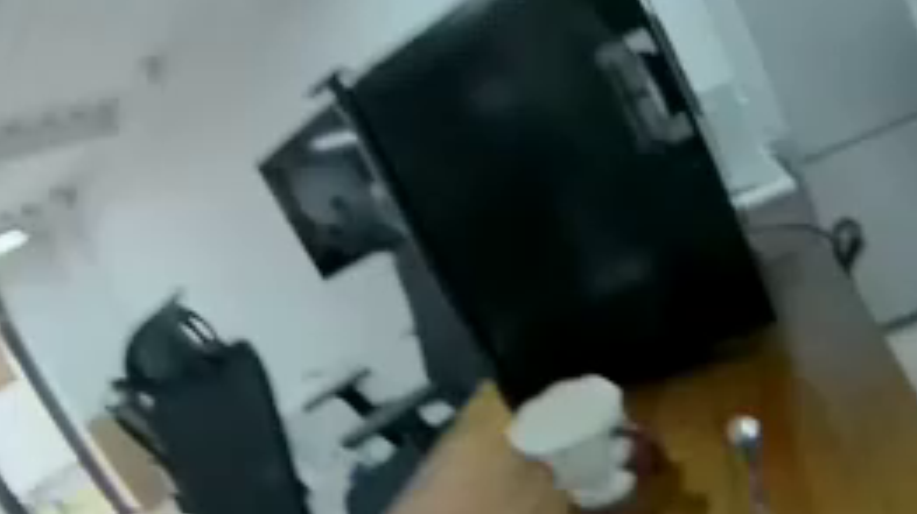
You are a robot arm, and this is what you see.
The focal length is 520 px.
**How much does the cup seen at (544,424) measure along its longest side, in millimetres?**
131 millimetres

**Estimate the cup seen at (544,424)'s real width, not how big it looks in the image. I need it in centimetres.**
8.7 centimetres

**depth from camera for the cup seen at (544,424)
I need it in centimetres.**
50.5 centimetres

